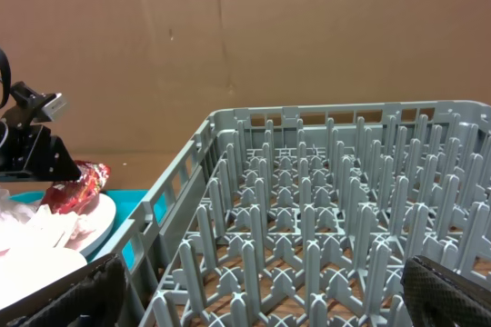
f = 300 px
the grey dish rack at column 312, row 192 less than 68cm from the end effector fingertips
=> Yes.
